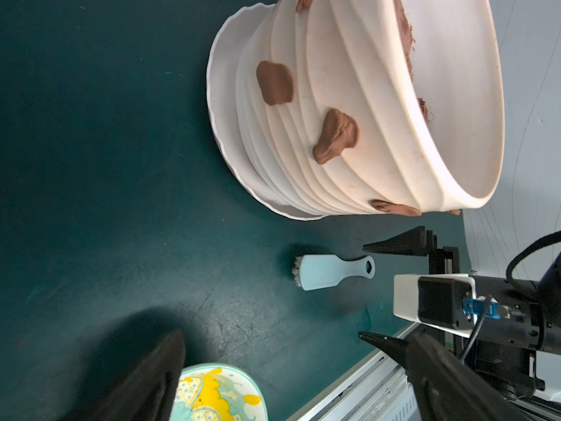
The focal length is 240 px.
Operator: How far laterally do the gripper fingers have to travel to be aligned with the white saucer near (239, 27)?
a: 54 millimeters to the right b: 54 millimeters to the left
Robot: b: 54 millimeters to the left
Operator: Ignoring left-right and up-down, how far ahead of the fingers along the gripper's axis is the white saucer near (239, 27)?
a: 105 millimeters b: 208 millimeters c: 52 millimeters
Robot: b: 208 millimeters
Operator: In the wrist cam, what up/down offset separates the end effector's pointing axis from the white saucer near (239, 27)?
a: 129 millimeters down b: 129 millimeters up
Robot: b: 129 millimeters up
